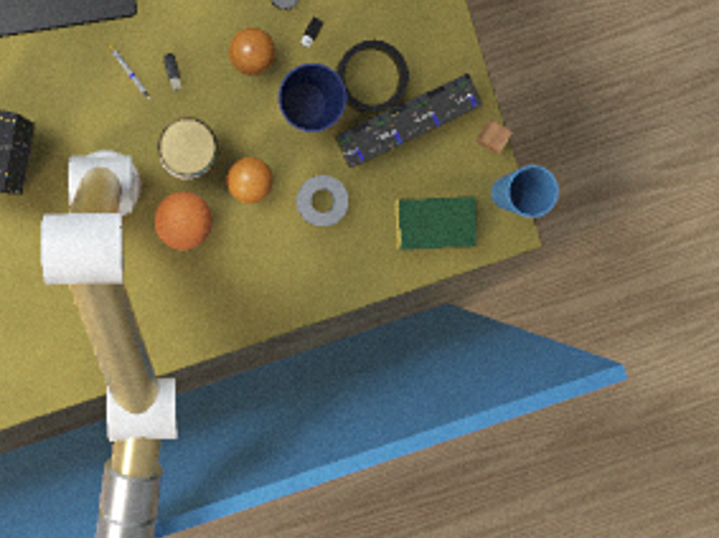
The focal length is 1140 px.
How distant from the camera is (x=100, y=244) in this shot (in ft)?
3.487

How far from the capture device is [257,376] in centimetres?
221.6

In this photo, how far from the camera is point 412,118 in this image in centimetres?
152.0

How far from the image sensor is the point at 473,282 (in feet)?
7.846

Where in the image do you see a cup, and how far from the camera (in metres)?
(311, 97), 1.529 metres

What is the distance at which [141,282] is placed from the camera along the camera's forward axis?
150.9 cm

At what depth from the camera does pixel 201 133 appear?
1.404m

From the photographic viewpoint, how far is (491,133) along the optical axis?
1.542 m

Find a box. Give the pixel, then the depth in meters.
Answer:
(407, 120), 1.519 meters
